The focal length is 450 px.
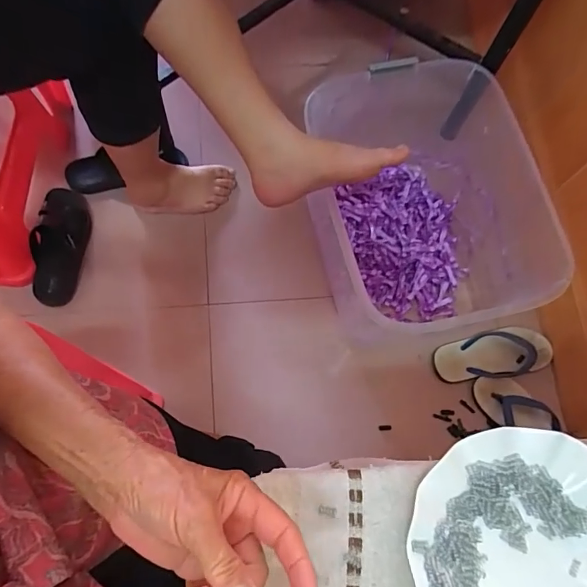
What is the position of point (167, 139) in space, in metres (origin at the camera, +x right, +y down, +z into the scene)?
(-0.268, -0.316, 0.972)

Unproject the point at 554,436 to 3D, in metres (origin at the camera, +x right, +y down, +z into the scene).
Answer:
(0.208, 0.118, 0.369)

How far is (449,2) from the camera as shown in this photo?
3.908ft

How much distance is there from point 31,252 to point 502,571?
894 mm

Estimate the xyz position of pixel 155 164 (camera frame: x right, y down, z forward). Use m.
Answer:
(-0.251, -0.226, 0.829)

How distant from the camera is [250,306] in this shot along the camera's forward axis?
927mm

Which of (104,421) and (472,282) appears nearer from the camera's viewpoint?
(104,421)

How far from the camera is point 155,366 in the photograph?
903 millimetres

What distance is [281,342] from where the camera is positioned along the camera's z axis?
94.3cm

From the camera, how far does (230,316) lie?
36.31 inches

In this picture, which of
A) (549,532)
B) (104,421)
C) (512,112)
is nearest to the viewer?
(104,421)

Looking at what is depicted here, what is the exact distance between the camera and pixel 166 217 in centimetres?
97.4

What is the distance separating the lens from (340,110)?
116.5cm

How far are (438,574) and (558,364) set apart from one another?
730 millimetres

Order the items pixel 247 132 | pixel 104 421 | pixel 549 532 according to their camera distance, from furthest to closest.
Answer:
pixel 247 132 → pixel 549 532 → pixel 104 421

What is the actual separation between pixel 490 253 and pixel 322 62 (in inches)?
23.58

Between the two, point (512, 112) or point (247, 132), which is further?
point (512, 112)

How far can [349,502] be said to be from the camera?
35.6 centimetres

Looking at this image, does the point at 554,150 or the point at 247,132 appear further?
the point at 554,150

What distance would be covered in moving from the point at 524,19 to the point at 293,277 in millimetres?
617

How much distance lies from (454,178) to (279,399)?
0.633 meters

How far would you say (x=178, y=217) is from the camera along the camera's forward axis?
3.192ft

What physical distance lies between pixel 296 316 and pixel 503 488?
24.03 inches
